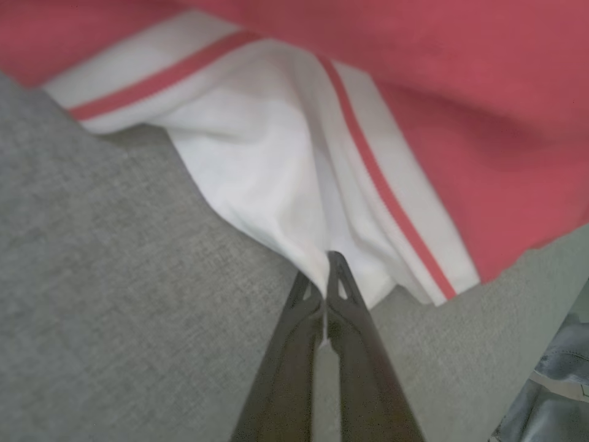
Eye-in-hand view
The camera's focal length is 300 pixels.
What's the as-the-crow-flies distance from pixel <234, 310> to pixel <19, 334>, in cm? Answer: 5.0
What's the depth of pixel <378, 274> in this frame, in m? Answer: 0.103
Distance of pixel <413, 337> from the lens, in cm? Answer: 12.3
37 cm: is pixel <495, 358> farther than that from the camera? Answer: Nope.
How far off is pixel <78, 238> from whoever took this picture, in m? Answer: 0.077
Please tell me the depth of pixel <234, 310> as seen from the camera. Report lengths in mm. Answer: 92
